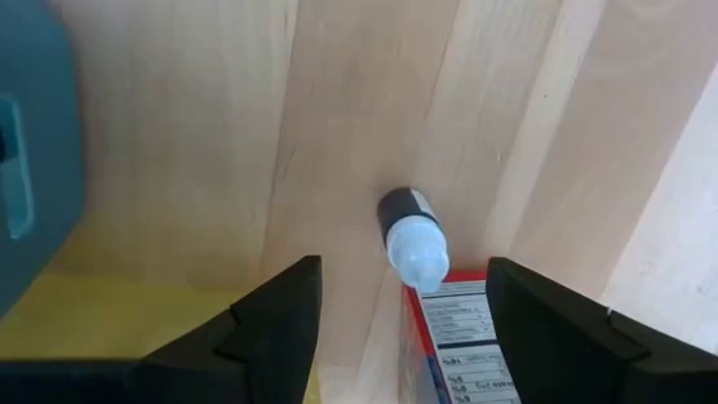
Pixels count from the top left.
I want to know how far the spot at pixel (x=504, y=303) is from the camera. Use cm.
9.4
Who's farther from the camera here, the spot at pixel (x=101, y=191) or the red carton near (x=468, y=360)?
spot at pixel (x=101, y=191)
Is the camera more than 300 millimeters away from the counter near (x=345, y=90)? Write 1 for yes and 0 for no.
0
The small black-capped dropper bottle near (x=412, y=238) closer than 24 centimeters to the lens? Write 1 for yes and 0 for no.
1
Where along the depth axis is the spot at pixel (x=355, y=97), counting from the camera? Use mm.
136
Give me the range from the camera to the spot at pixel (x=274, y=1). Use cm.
12.5
